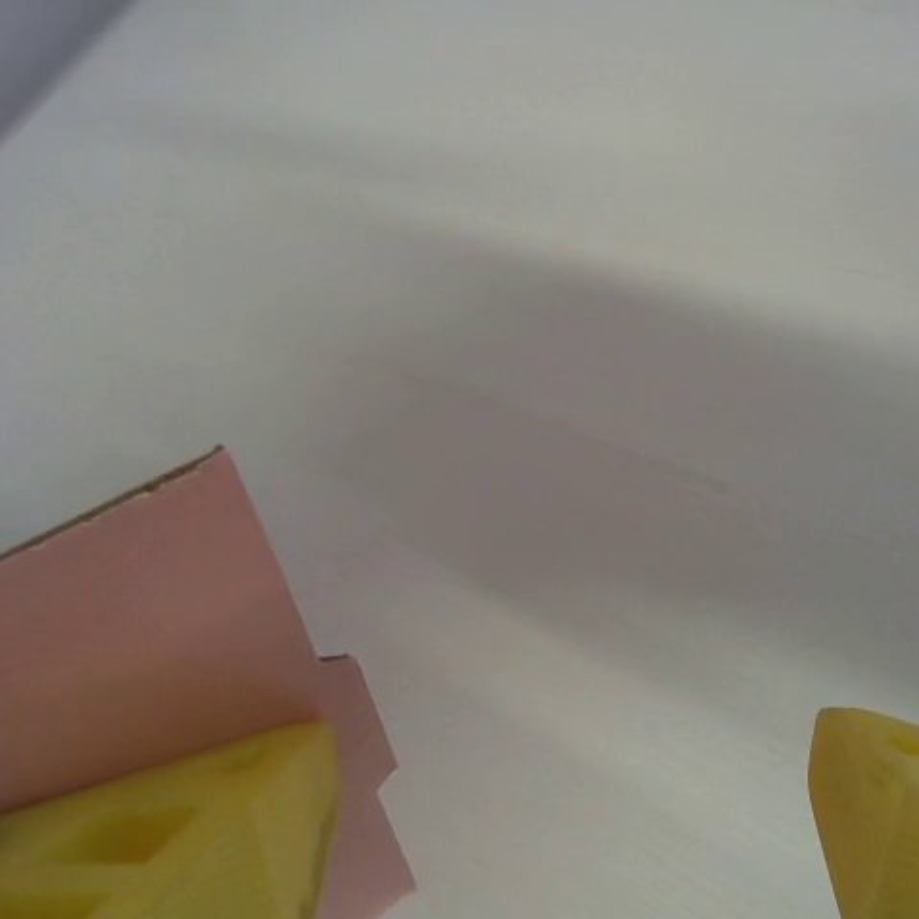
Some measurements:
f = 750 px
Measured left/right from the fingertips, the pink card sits 46 mm to the left.
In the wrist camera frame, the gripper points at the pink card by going up.
